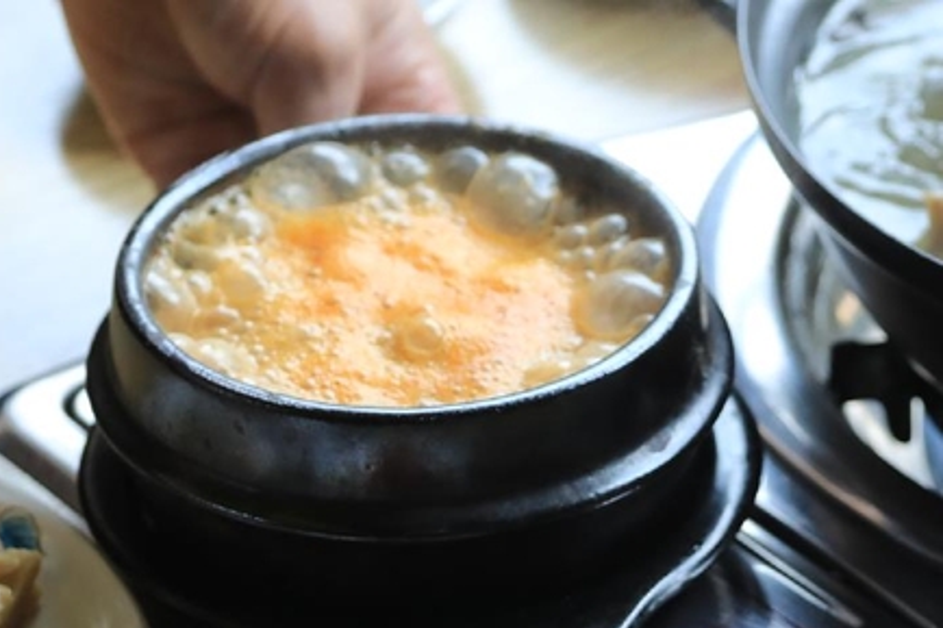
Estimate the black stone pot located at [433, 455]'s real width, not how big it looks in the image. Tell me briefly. Roughly 154mm.
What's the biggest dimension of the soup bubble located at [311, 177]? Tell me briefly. Best guess, 35mm.
